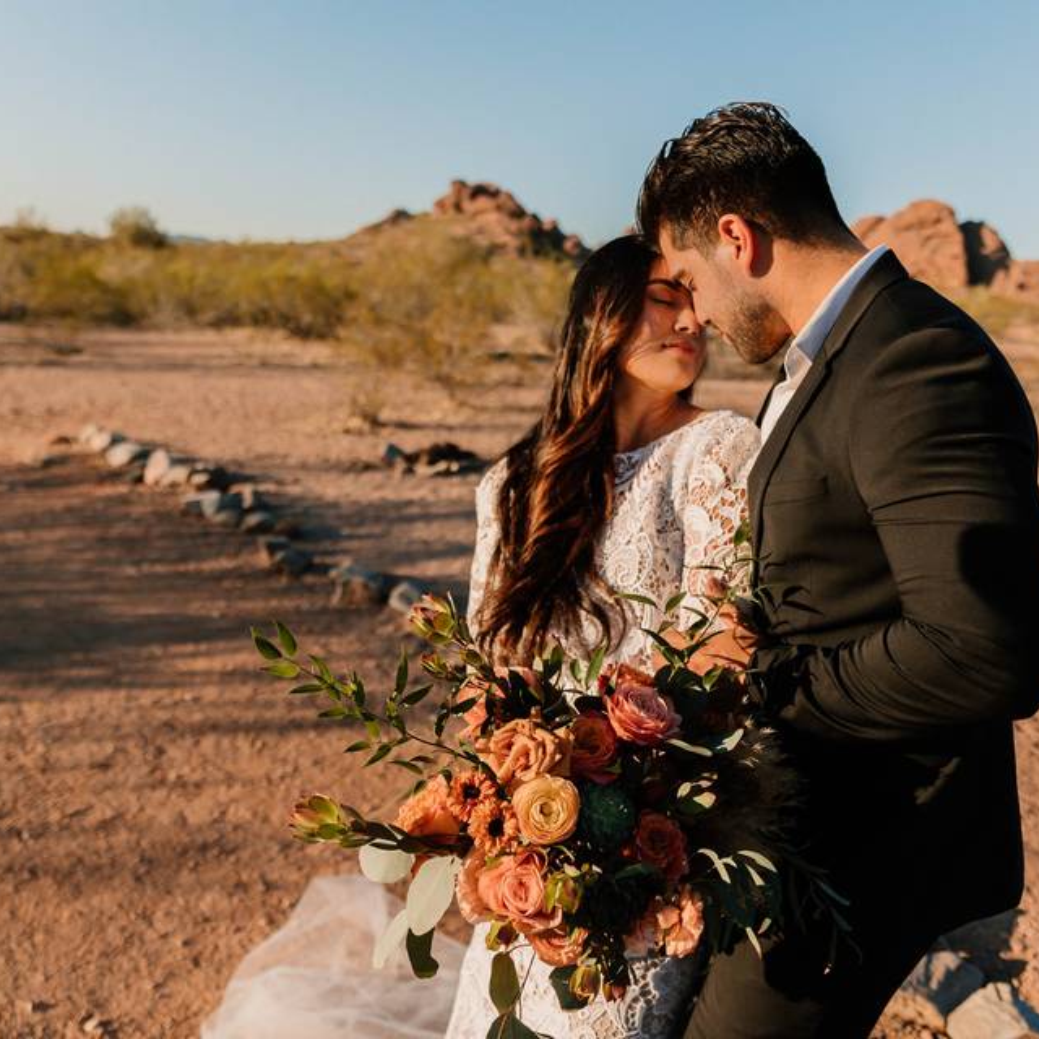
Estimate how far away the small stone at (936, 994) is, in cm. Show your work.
Endpoints: (970, 962), (917, 1017)
Actual span ≈ 23.3 cm
Span in pixels = √((970 − 917)² + (1017 − 962)²) = 76 px
Focal length ≈ 1050 px
Depth = focal length × actual span / span in pixels = 1050 × 23.3 / 76 = 321.9 cm
